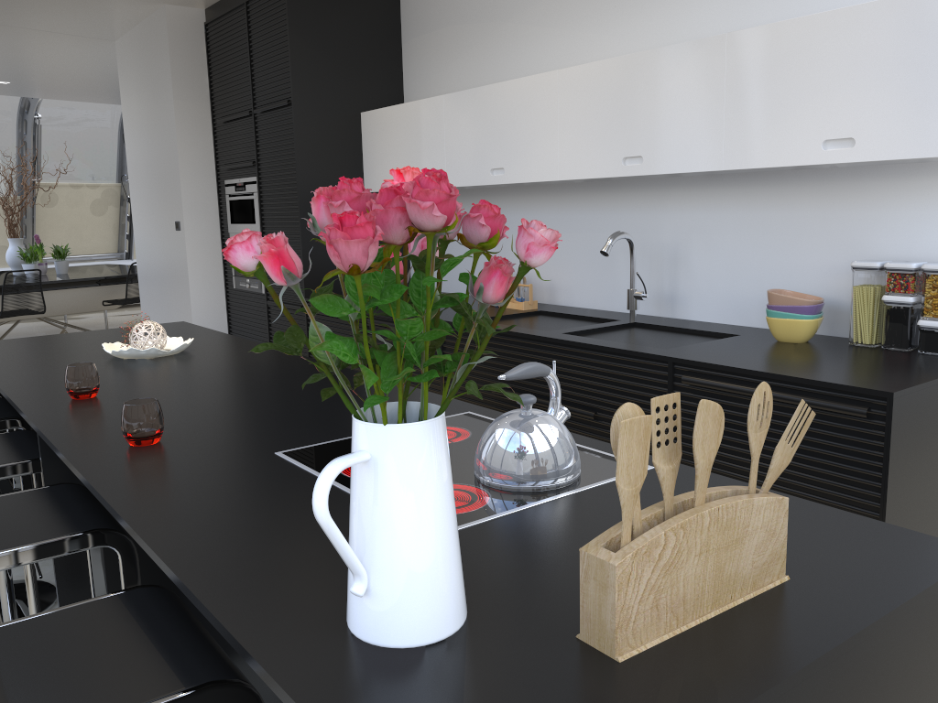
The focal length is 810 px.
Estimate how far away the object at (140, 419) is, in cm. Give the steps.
Opposite edges: (142, 398), (142, 446)
True size ≈ 11.5 cm
Size in pixels = 446 − 398 = 48 px
Distance from the camera = focal length × true size ÷ size in pixels = 810 × 11.5 ÷ 48 = 194.1 cm
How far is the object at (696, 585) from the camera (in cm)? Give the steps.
Opposite edges: (580, 612), (789, 508)
True size ≈ 31.5 cm
Size in pixels = √((789 − 580)² + (612 − 508)²) = 233 px
Distance from the camera = focal length × true size ÷ size in pixels = 810 × 31.5 ÷ 233 = 109.5 cm
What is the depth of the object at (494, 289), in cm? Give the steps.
Opposite edges: (476, 284), (511, 283)
True size ≈ 19.8 cm
Size in pixels = √((511 − 476)² + (284 − 283)²) = 35 px
Distance from the camera = focal length × true size ÷ size in pixels = 810 × 19.8 ÷ 35 = 458.2 cm
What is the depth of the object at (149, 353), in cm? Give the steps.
Opposite edges: (103, 349), (192, 341)
True size ≈ 35.9 cm
Size in pixels = √((192 − 103)² + (349 − 341)²) = 89 px
Distance from the camera = focal length × true size ÷ size in pixels = 810 × 35.9 ÷ 89 = 326.7 cm
